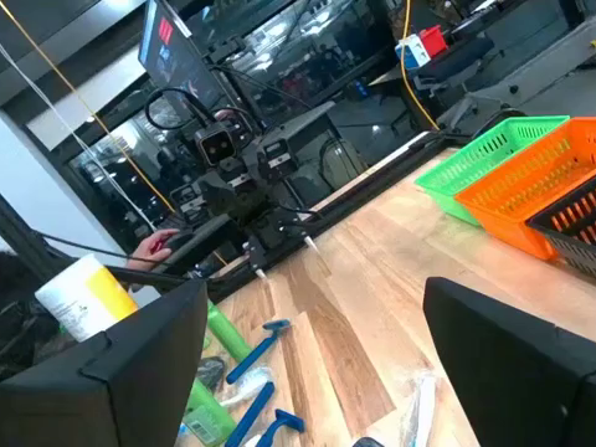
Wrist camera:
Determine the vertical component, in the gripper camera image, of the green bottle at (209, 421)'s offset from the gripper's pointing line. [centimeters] 27.2 cm down
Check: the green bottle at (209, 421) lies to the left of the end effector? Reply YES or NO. YES
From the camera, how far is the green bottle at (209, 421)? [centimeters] approximately 40.1 cm
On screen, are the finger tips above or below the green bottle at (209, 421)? above
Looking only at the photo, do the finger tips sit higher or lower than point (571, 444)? higher
